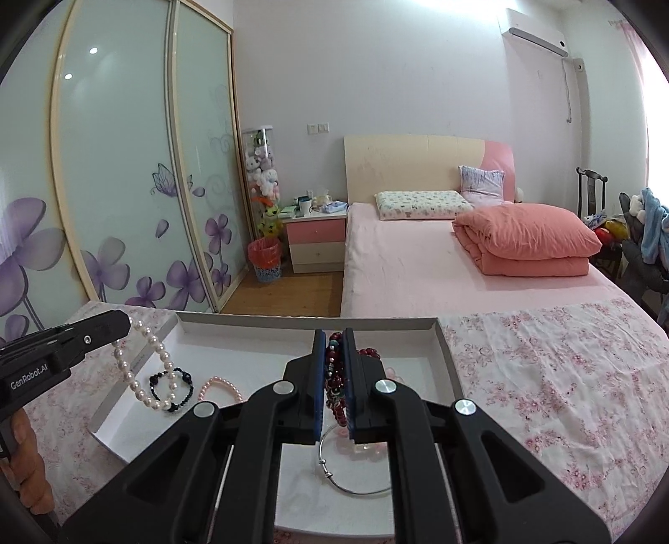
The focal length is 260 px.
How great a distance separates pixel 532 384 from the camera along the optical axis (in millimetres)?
184

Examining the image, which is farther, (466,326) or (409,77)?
(409,77)

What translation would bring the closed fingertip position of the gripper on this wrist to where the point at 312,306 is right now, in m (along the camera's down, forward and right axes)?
(0.186, 1.509, -0.139)

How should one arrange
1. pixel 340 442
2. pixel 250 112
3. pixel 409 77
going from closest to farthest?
pixel 340 442 → pixel 409 77 → pixel 250 112

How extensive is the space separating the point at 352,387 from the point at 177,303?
147.6 cm

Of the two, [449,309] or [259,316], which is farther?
[449,309]

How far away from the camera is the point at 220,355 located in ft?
0.891

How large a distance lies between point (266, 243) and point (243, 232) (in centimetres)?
28.1

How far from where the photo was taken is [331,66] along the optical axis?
159.6 cm

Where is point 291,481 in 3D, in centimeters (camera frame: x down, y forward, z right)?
(15.6, 14.3, -3.2)

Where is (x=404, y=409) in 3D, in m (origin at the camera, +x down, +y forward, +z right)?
(0.038, 0.062, 0.019)

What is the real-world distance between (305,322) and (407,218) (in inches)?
57.67

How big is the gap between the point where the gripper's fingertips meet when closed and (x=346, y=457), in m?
0.110

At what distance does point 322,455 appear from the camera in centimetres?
16.3

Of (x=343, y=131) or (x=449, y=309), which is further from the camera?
(x=343, y=131)

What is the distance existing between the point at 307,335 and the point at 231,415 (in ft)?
0.697

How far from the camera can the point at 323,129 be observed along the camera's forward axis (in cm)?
185.4

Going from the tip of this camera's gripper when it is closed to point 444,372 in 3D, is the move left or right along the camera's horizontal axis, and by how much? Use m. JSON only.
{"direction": "right", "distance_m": 0.100}

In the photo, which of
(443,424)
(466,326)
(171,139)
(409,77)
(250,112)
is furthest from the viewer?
(250,112)

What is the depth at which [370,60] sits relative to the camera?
1.546 m

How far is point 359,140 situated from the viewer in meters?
1.820

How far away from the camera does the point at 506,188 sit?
1.762m

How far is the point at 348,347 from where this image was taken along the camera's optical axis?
4.02 inches

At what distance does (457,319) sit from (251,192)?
6.478 feet

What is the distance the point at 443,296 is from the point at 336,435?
31.31 inches

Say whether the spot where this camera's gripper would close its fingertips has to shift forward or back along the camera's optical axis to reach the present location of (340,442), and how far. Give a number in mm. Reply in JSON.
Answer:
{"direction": "forward", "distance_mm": 45}

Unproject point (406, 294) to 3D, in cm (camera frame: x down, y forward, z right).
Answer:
(8.4, 90.6, 26.2)
